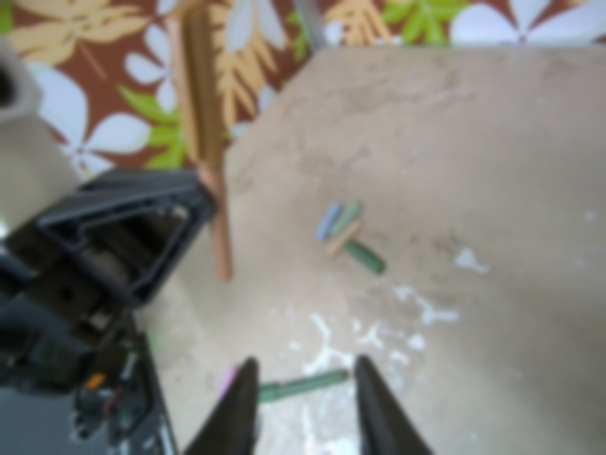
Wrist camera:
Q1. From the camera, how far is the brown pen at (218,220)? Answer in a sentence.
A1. The depth of the brown pen at (218,220) is 5.4 inches.

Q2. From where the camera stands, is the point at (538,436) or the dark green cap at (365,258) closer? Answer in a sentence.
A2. Checking the point at (538,436) against the dark green cap at (365,258), the one with less depth is the point at (538,436).

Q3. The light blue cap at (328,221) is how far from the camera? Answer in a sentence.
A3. Measured from the camera, the light blue cap at (328,221) is 14.5 inches away.

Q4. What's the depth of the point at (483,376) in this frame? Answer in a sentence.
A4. The distance between the camera and the point at (483,376) comes out to 8.7 inches.

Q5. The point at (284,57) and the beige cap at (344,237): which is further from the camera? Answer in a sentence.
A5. As for the point at (284,57) and the beige cap at (344,237), the farther away is the point at (284,57).

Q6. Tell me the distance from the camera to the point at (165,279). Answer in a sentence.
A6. The distance between the lens and the point at (165,279) is 5.8 inches.

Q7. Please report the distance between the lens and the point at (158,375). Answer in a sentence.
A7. The point at (158,375) lies at roughly 15.1 inches from the camera.

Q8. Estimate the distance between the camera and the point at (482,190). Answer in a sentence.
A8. The estimated depth of the point at (482,190) from the camera is 11.8 inches.

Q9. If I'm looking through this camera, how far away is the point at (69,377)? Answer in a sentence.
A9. The camera sees the point at (69,377) at a depth of 12.7 inches.

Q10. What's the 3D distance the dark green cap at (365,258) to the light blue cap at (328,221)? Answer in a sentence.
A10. From the dark green cap at (365,258) to the light blue cap at (328,221) it is 3.2 inches.

